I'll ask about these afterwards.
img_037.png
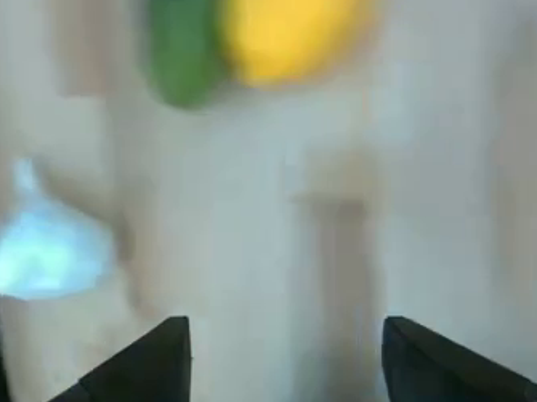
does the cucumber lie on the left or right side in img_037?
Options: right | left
left
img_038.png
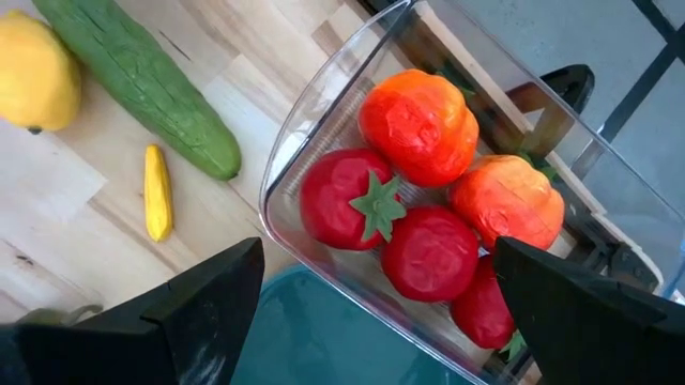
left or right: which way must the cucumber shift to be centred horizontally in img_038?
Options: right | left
right
